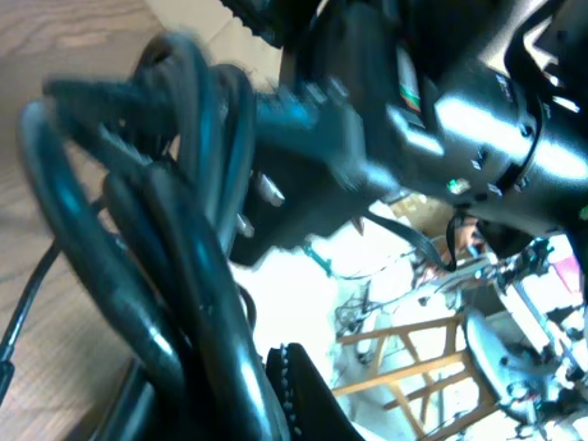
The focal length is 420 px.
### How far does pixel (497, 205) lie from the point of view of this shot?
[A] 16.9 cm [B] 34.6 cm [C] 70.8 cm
A

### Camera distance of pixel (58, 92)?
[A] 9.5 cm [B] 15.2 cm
A

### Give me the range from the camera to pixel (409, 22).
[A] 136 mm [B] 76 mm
A

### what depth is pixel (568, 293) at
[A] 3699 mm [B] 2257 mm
B

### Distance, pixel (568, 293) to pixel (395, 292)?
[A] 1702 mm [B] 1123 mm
B

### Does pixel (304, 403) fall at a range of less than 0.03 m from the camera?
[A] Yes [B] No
B

